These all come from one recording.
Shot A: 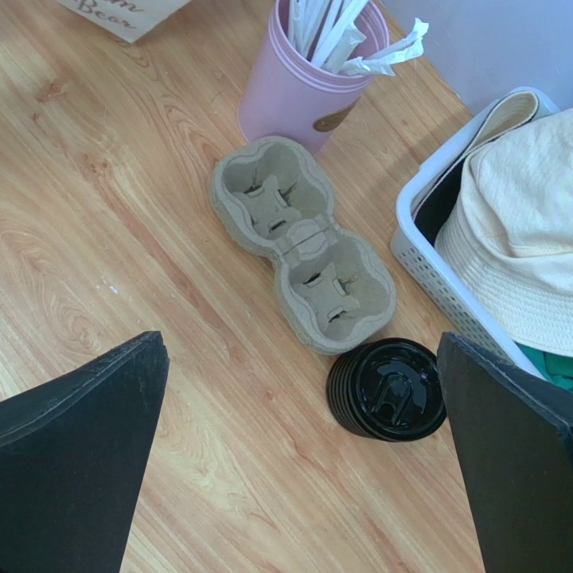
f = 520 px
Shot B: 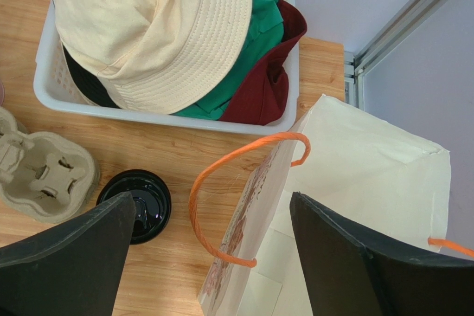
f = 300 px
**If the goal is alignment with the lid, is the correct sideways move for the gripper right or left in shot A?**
right

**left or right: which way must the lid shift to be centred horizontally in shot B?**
right

